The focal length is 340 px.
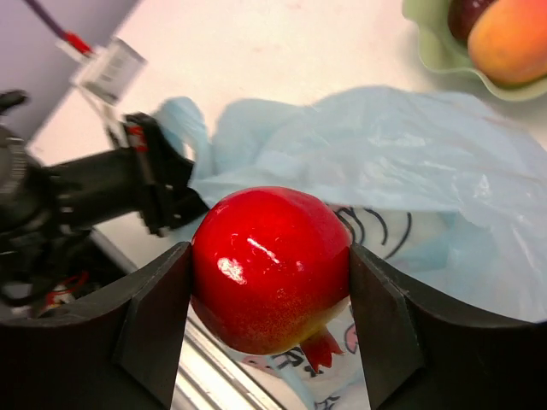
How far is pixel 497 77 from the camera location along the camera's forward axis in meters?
0.30

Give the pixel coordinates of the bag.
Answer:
(427, 163)

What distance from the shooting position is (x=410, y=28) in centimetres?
38.1

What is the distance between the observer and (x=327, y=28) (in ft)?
1.37

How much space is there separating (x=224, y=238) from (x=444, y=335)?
0.275 ft

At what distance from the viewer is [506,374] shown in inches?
2.03

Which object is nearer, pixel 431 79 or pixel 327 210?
pixel 327 210

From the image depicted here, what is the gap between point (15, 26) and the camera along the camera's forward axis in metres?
0.50

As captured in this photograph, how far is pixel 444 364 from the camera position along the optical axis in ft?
0.21

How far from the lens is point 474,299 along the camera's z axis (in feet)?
0.90

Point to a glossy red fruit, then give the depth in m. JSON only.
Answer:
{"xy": [268, 269], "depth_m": 0.122}

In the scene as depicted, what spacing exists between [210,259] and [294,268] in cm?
3.2

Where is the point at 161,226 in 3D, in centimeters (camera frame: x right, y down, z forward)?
(-9.5, 2.0, 29.2)

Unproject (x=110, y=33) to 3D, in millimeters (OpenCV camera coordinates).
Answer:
(-284, -303, 593)

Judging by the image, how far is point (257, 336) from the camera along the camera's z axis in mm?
125

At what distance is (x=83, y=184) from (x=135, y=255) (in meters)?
0.17

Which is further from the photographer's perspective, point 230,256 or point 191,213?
point 191,213

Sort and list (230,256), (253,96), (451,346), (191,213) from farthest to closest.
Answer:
(253,96) > (191,213) > (230,256) > (451,346)

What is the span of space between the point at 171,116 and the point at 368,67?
237mm
